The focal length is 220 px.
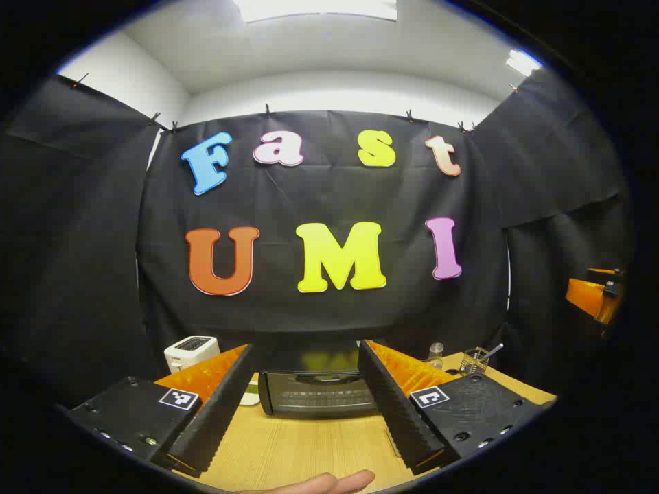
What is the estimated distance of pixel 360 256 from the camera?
79.6cm

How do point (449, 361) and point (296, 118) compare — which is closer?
point (449, 361)

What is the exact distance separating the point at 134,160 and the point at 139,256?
19.66 inches

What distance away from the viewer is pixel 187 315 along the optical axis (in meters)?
0.682

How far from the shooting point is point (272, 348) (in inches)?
27.78

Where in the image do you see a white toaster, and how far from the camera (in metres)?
[189, 352], 0.441 metres

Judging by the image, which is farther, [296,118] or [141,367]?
[296,118]

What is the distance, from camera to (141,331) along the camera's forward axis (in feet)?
1.911

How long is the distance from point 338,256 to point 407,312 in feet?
1.191

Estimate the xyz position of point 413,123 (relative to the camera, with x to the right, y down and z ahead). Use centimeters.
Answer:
(47.4, -75.0, 94.9)

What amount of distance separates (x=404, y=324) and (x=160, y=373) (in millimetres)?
1086

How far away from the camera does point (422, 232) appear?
831 millimetres

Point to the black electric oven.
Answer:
(315, 391)

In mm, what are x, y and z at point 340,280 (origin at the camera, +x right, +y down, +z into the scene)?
(39, 135, 775)

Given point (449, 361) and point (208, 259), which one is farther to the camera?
point (208, 259)

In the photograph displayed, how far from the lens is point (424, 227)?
2.761 ft

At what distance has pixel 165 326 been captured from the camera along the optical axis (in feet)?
2.168

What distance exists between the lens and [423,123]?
3.152 ft

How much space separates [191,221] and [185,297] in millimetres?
346
